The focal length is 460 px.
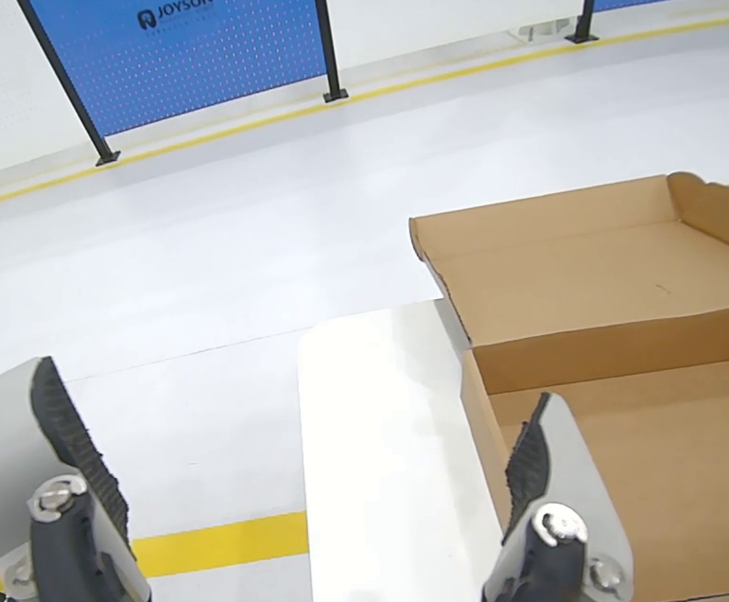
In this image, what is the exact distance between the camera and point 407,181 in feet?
6.720

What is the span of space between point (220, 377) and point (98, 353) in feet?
1.637

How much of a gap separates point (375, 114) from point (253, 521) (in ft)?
7.402

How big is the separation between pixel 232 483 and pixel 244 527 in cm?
11.7

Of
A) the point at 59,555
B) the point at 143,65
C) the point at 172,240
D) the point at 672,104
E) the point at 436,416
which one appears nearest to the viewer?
the point at 59,555

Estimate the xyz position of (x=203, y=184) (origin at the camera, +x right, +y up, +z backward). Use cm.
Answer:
(-80.4, 58.7, -228.5)

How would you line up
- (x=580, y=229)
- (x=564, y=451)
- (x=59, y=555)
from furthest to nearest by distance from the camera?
(x=580, y=229), (x=564, y=451), (x=59, y=555)

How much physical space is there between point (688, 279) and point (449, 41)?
2899 mm

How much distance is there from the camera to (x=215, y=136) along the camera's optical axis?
2.738 meters

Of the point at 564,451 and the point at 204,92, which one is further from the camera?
the point at 204,92

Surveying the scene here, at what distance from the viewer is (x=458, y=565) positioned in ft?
1.058

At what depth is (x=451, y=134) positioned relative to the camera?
2312mm

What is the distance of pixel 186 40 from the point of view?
2607 millimetres

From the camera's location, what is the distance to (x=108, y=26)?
2.444 metres

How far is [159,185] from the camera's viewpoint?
7.702ft

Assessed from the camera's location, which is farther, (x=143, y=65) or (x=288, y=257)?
(x=143, y=65)

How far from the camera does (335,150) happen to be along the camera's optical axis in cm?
236.5

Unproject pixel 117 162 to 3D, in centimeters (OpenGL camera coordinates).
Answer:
(-147.7, 84.4, -267.2)

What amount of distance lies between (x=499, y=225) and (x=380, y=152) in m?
1.800

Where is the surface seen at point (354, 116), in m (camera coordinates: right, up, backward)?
(-0.064, 0.995, -2.643)

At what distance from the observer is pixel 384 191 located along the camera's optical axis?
6.581 feet

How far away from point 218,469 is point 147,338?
0.620 metres

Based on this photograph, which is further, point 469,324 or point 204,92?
point 204,92
